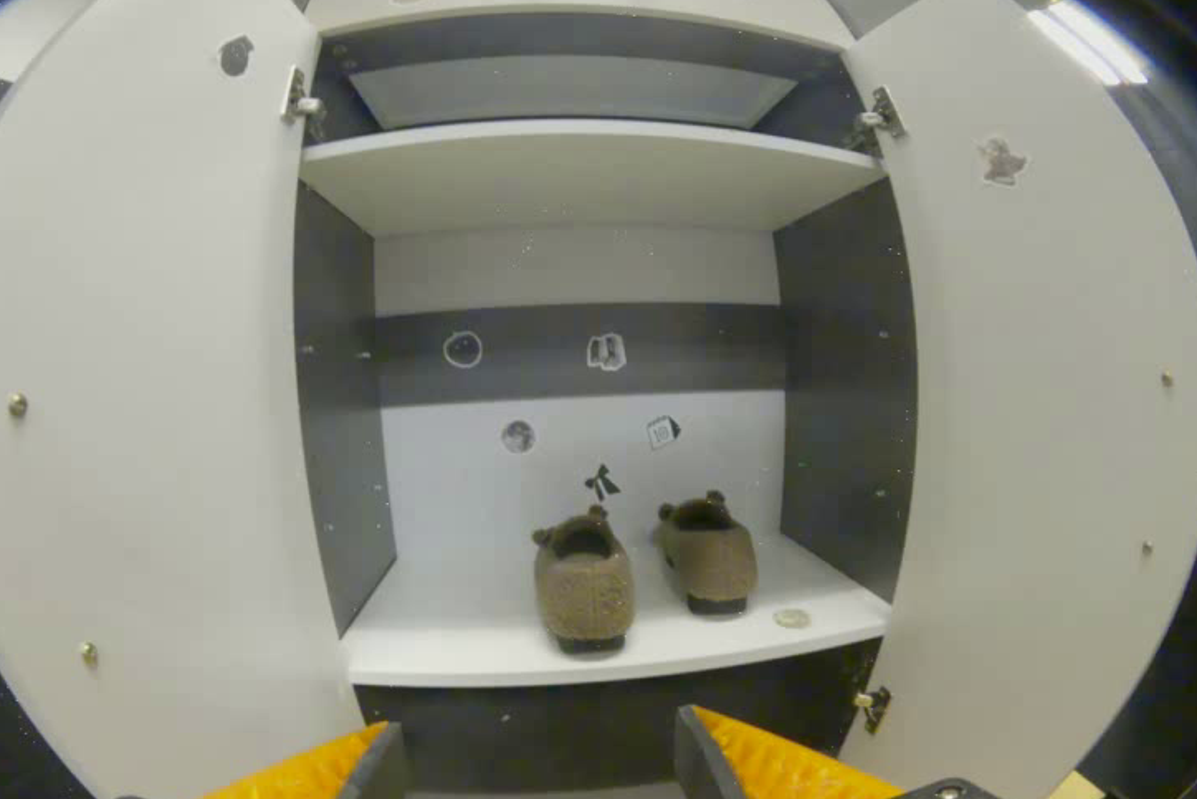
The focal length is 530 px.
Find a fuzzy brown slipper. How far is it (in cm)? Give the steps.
Location: (582, 564)
Opposite edges: (535, 587), (632, 573)
Span in pixels = √((632 − 535)² + (587 − 573)²) = 98 px
True span ≈ 7.9 cm
Distance = focal length × true span / span in pixels = 530 × 7.9 / 98 = 42.7 cm
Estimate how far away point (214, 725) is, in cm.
19.3
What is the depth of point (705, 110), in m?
0.47
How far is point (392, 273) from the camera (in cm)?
59.8
